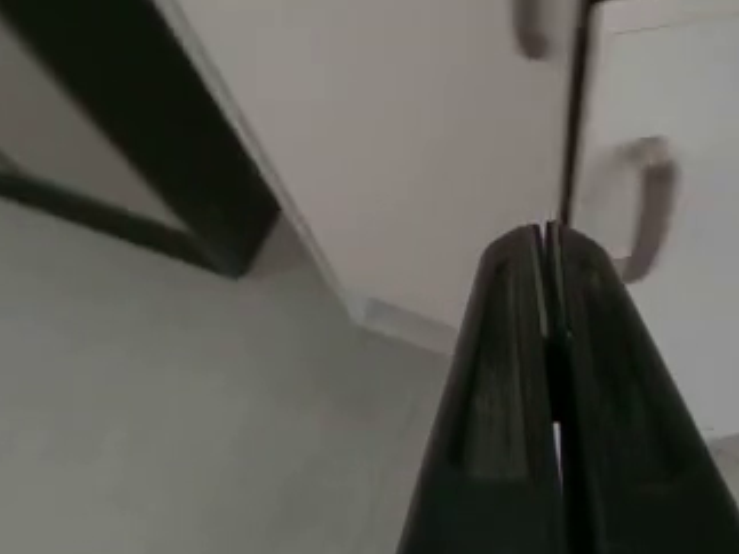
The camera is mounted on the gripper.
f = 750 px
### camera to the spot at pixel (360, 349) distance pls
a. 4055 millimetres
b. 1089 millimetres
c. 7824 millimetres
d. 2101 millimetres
b

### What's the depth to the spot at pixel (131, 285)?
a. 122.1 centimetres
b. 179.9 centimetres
a

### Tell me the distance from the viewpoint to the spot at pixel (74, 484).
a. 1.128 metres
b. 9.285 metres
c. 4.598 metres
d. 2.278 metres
a

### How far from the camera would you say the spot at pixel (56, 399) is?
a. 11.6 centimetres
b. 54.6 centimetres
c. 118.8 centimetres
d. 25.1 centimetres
c

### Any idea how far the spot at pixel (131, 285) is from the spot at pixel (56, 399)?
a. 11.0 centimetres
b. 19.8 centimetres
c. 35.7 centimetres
b

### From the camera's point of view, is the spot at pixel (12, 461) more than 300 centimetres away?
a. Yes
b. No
b

